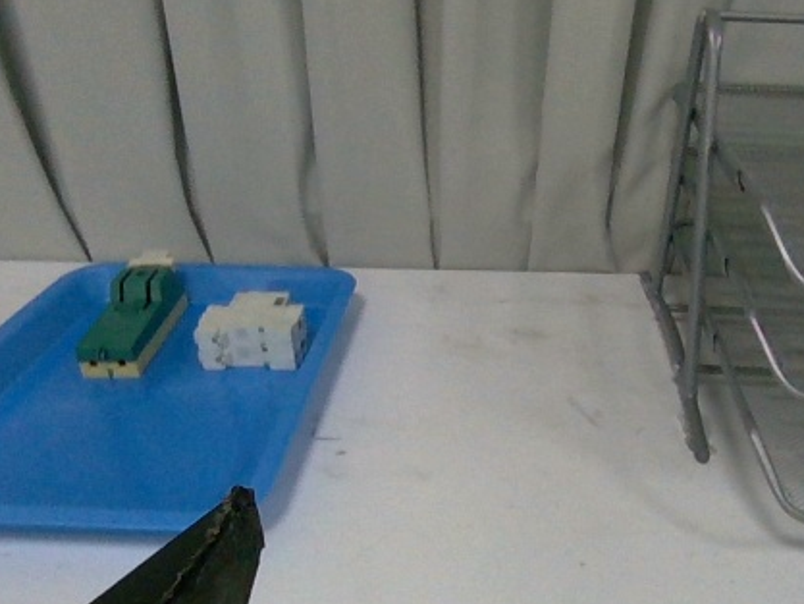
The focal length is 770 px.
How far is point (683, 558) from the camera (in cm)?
45.0
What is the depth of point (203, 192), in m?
0.71
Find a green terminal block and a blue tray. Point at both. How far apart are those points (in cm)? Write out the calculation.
Green terminal block: pixel (118, 346), depth ≈ 59.4 cm
Blue tray: pixel (16, 442), depth ≈ 52.9 cm
Difference in the image plane ≈ 7.8 cm
Depth difference = 59.4 − 52.9 = 6.5 cm
Straight-line distance = √(difference in the image plane² + depth difference²) = √(7.8² + 6.5²) = 10.2 cm
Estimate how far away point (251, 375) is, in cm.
60.3
